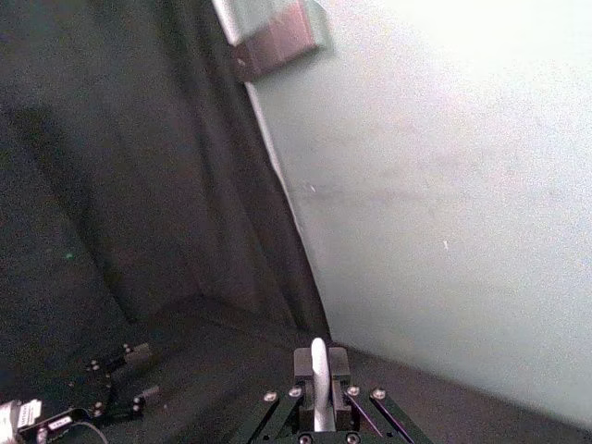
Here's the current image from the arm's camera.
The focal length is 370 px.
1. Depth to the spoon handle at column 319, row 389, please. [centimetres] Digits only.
13.5
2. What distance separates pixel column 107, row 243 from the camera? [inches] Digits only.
31.5
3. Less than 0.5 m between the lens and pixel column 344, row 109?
no
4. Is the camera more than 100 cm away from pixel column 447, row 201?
no
